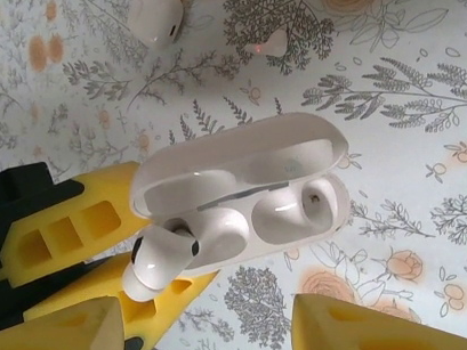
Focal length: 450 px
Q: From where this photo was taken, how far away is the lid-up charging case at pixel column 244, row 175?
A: 11.8 centimeters
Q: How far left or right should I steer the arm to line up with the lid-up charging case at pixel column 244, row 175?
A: Right: 1.0 centimeters
